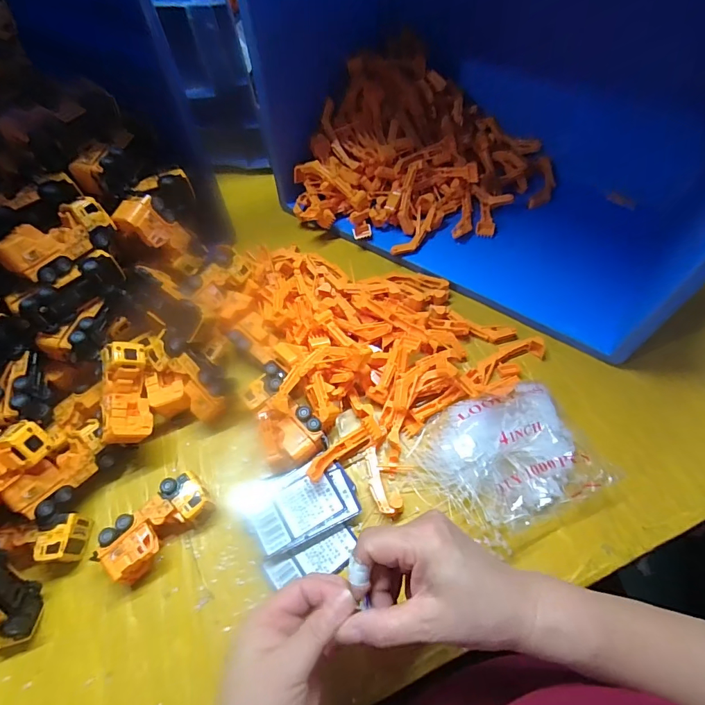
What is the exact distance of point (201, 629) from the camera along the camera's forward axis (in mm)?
360

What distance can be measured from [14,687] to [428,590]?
0.353 m

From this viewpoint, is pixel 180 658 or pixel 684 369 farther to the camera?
pixel 684 369

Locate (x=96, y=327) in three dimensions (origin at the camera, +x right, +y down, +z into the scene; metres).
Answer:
(-0.259, -0.025, 0.425)

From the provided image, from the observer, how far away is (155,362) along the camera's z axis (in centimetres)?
43.6

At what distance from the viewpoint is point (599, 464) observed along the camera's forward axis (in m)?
0.419

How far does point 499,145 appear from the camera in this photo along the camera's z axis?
0.614 meters

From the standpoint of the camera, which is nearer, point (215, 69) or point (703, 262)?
point (703, 262)

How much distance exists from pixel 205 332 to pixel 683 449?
1.688 feet

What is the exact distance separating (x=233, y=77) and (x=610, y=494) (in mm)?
627

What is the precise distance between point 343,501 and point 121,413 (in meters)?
0.224

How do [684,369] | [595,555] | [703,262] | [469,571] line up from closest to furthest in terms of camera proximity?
[469,571]
[703,262]
[595,555]
[684,369]

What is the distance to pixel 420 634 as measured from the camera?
246 millimetres

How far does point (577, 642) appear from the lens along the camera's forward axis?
0.246m

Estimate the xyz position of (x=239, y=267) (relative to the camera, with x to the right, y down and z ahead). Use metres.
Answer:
(-0.136, -0.102, 0.504)

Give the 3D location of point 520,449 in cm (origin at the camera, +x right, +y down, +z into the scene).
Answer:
(16.2, 9.4, 40.6)

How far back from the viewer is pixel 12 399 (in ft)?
1.237

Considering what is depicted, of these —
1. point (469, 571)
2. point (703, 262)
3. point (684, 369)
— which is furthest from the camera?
point (684, 369)

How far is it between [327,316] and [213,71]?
342mm

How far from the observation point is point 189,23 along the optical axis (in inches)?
18.49

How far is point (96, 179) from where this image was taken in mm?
413

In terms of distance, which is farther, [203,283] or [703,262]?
[203,283]

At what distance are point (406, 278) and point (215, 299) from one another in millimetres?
237
